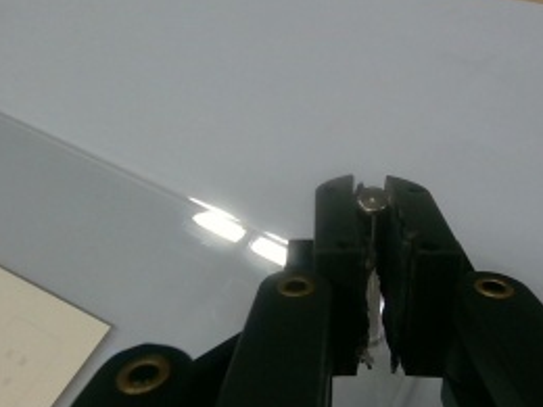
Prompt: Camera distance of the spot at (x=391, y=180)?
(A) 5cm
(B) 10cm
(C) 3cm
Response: B

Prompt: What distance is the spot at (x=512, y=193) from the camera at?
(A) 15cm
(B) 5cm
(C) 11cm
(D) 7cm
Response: A

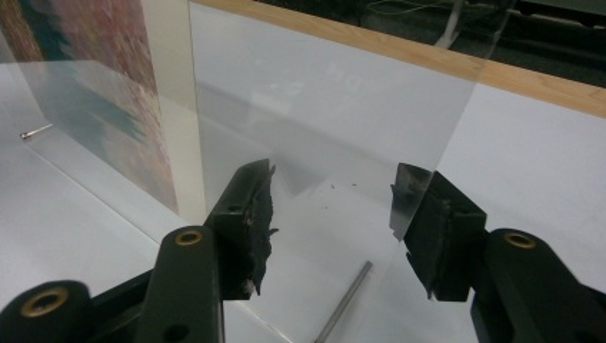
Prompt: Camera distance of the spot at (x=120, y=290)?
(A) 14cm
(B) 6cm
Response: B

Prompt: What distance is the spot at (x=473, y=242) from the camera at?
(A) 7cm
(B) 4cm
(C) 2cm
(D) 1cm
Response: A

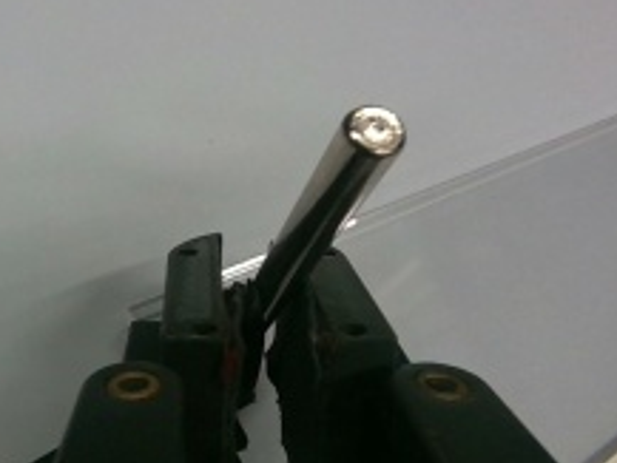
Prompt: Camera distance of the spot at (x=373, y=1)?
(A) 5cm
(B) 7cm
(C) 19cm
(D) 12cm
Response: C

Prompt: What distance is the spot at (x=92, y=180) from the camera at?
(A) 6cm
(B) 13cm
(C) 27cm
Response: B

